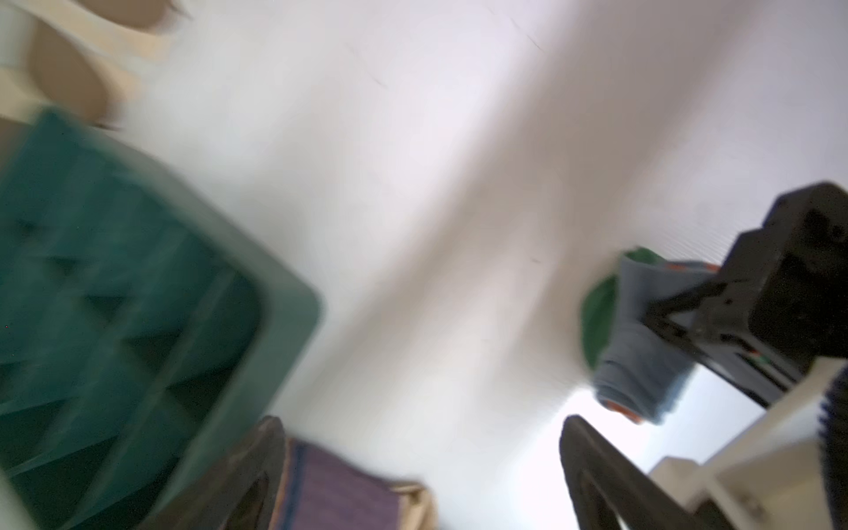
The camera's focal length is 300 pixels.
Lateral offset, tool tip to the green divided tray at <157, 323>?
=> left 229 millimeters
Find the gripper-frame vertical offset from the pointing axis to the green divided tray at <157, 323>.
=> down 70 millimeters
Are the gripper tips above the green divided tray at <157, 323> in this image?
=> no
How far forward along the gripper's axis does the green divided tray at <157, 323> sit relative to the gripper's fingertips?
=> about 150 millimeters
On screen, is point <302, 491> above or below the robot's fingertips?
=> below
